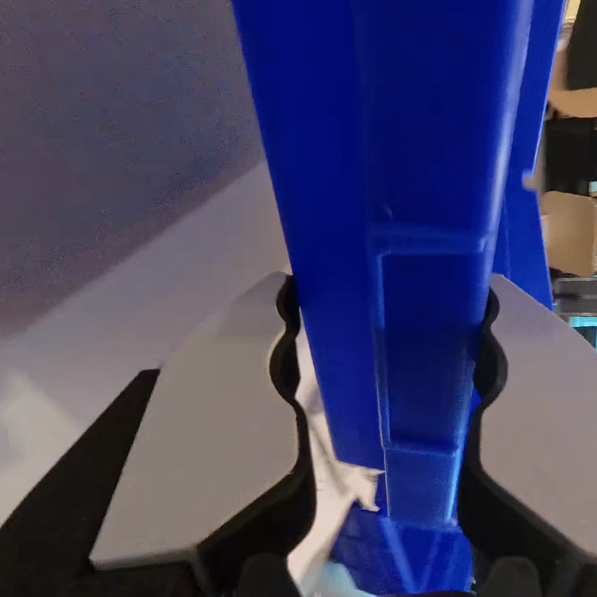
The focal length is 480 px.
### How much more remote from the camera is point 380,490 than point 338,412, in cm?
24.4 centimetres

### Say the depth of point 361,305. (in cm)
11.6 centimetres

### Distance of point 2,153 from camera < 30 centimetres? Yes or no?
yes

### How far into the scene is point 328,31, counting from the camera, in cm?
7.7 centimetres

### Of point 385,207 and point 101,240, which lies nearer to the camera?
point 385,207

